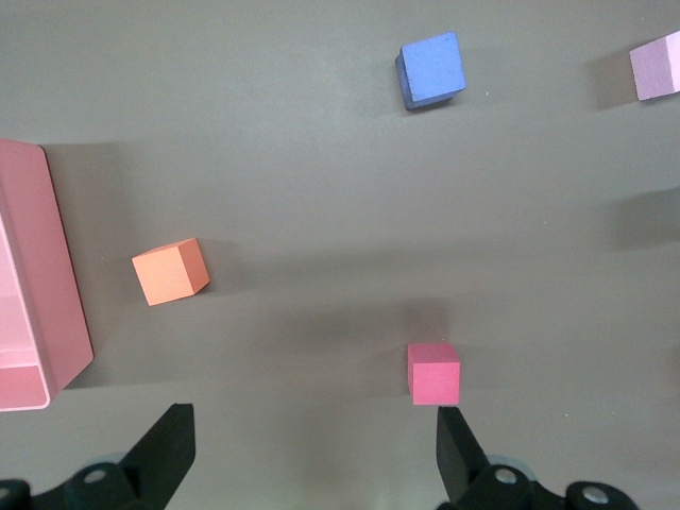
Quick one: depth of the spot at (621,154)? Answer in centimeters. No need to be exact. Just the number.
51
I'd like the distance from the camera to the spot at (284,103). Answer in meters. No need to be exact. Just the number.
0.50
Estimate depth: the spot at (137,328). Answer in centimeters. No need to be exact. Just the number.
57
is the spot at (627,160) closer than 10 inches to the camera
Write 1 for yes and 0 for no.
0
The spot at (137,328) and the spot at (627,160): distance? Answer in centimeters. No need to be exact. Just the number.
68
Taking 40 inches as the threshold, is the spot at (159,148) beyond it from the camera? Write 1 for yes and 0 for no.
0
